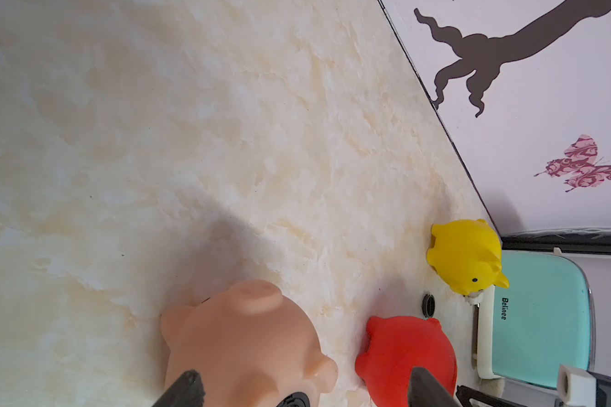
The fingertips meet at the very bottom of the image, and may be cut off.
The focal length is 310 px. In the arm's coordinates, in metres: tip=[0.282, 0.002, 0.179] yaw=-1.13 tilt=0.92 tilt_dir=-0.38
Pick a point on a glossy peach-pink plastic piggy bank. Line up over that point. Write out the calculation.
Glossy peach-pink plastic piggy bank: pixel (245, 338)
Spot straight below the gripper: (136, 309)
Offset right in the image ≈ 0.034 m
Offset up in the image ≈ -0.008 m
Image right, in the arm's axes = (cos(yaw), sin(yaw)) = (cos(-1.13), sin(-1.13)) = (0.427, -0.904)
Image up, in the arm's axes = (-sin(yaw), cos(yaw)) = (0.904, 0.427)
Move = offset right × image right + offset up × image up = 0.034 × (0.427, -0.904) + (-0.008) × (0.904, 0.427) = (0.007, -0.034) m
New position = tip + move = (0.282, 0.002) + (0.007, -0.034) = (0.289, -0.032) m
Length of the move = √(0.007² + (-0.034)²) = 0.035 m
Lined up before the move (within 0.02 m)? 0.035 ≥ 0.02, so no
